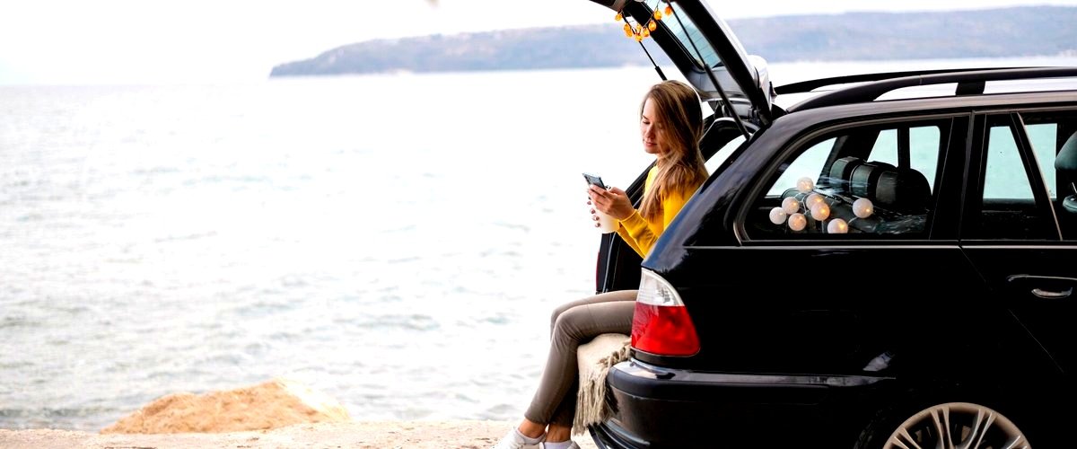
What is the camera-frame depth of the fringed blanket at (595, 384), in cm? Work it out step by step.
Edges: (604, 334), (599, 423)
Actual size parallel to the image plane ≈ 29.1 cm
Size in the image = √((604 − 599)² + (423 − 334)²) = 89 px
Focal length ≈ 1160 px
Distance = focal length × actual size ÷ size in the image = 1160 × 29.1 ÷ 89 = 379.3 cm
